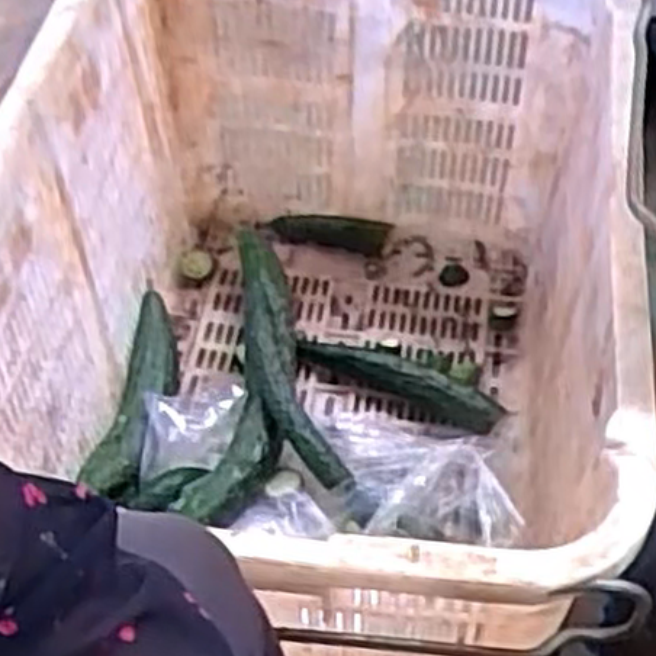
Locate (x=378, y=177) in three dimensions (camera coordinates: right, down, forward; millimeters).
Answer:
(54, -158, 1204)

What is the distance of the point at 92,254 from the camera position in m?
0.996

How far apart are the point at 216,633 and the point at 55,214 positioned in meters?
0.541

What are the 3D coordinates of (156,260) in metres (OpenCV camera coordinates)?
(-0.174, -0.067, 1.162)

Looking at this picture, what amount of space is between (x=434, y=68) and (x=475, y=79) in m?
0.041

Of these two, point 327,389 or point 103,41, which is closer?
point 103,41

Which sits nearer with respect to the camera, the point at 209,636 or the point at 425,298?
the point at 209,636

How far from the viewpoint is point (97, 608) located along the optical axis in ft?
1.288

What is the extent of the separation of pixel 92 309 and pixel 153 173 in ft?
0.603

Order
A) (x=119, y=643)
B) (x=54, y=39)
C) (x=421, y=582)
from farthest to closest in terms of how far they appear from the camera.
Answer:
(x=54, y=39) → (x=421, y=582) → (x=119, y=643)

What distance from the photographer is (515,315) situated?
117.4 cm

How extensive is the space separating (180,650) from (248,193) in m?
0.887

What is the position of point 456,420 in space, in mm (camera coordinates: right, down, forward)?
(123, 88, 1067)

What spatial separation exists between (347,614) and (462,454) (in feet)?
1.113

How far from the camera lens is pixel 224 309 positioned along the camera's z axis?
1.161m

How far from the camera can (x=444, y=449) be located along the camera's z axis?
0.999m

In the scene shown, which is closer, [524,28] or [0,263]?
[0,263]

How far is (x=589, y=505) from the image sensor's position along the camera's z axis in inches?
26.83

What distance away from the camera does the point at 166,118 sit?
1131 mm

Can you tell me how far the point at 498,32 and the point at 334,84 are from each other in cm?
16.8

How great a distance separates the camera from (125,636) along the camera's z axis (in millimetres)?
392

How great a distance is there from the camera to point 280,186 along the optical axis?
1.237 metres

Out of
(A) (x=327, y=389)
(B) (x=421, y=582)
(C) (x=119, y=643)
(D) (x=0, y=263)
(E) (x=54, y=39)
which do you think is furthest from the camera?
(A) (x=327, y=389)
